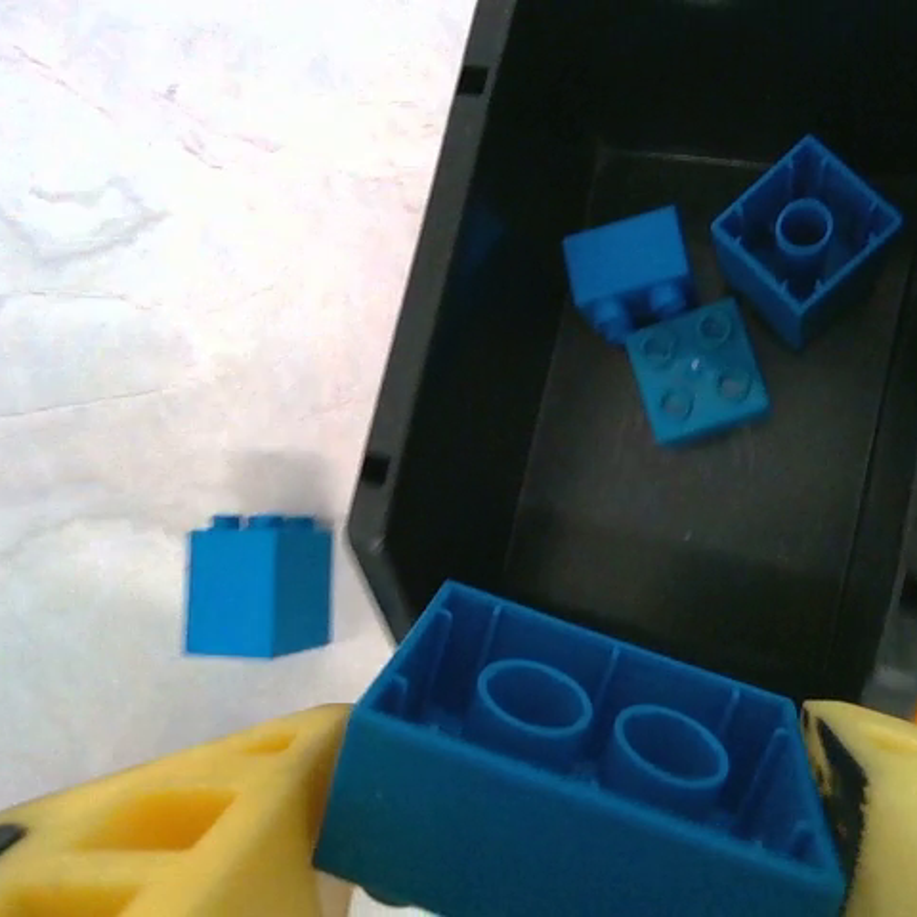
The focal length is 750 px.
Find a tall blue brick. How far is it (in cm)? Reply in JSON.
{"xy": [262, 568], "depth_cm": 22.3}
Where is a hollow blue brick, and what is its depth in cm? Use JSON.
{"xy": [801, 239], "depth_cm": 19.0}
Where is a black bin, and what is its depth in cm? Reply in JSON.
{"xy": [780, 553], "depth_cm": 21.3}
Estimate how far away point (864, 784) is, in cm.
7.3
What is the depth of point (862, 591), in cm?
17.2
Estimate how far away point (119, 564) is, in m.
0.28
